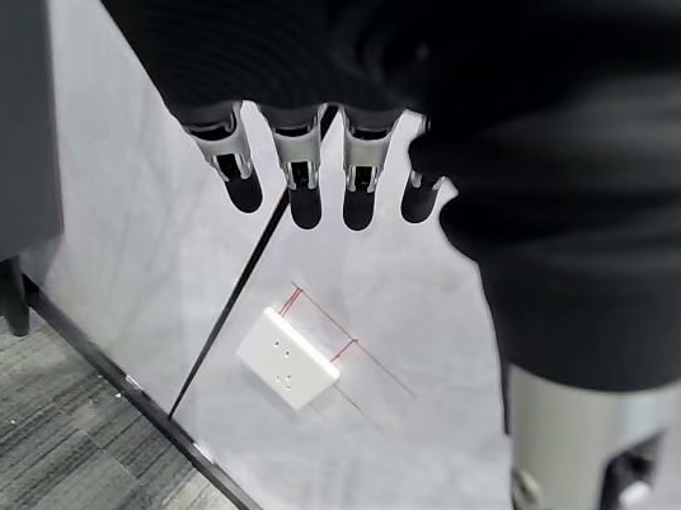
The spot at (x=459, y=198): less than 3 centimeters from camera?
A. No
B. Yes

A. No

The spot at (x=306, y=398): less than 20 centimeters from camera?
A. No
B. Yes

A. No

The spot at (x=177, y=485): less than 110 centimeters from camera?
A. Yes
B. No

A. Yes

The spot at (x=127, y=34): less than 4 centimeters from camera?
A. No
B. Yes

A. No

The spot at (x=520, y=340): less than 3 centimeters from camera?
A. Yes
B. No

B. No

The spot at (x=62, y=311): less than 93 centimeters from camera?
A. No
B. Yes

B. Yes

